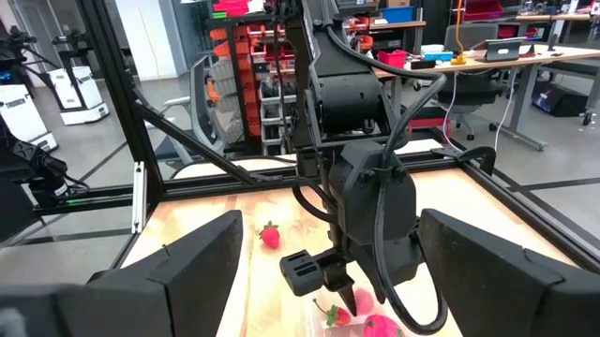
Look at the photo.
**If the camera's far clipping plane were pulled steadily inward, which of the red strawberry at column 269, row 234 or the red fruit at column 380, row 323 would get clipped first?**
The red strawberry.

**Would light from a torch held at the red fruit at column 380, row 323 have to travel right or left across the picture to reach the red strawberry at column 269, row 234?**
Left.

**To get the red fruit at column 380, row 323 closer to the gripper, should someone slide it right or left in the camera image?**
Left.

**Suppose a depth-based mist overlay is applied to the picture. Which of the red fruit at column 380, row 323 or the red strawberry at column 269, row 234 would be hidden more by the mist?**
The red strawberry.

